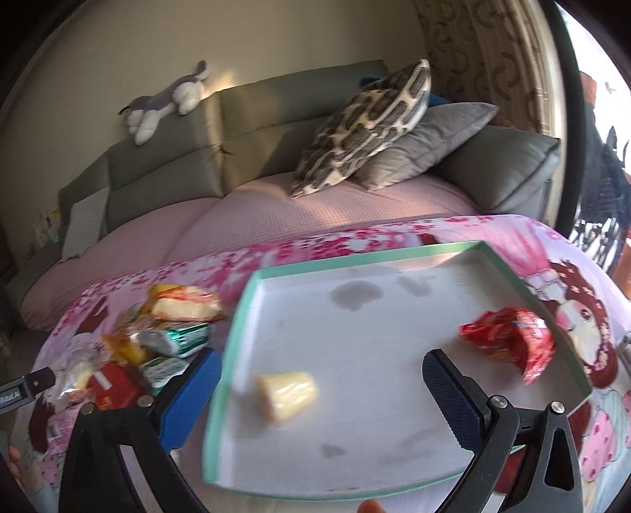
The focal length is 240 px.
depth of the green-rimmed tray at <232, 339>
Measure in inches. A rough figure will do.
8 in
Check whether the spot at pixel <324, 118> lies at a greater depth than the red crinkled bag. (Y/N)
Y
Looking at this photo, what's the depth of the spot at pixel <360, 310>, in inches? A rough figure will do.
10 in
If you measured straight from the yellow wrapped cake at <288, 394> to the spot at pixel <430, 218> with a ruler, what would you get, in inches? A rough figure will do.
14 in
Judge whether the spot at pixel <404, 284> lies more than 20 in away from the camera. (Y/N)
N
